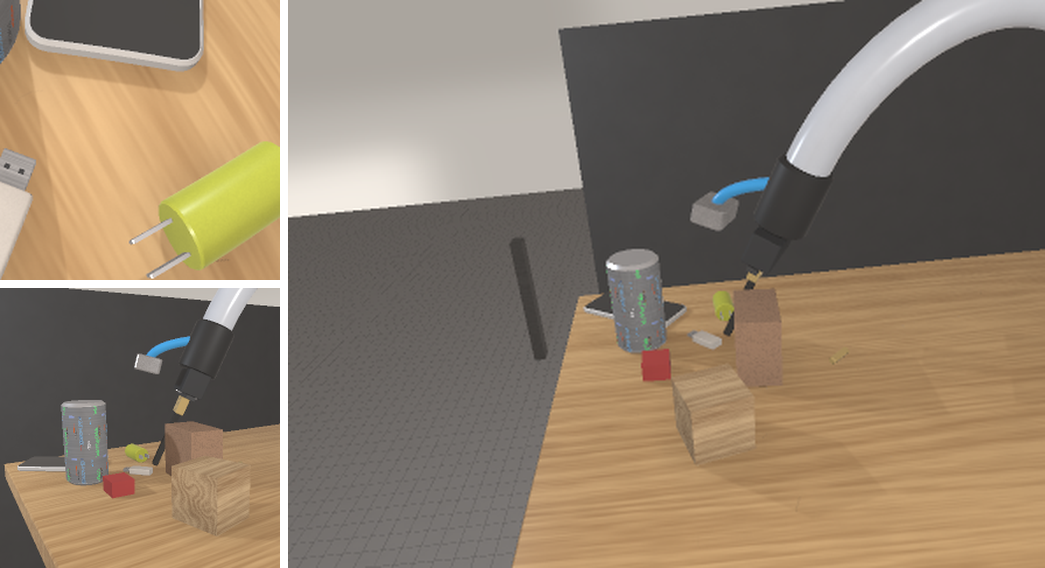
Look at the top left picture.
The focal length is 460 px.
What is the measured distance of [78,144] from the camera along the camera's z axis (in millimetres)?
166

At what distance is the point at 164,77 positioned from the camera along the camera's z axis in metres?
0.182

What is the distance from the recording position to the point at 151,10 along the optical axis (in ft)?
0.590

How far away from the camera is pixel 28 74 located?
170 mm

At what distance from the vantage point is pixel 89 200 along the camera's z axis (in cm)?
16.2

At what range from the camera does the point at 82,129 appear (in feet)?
0.552
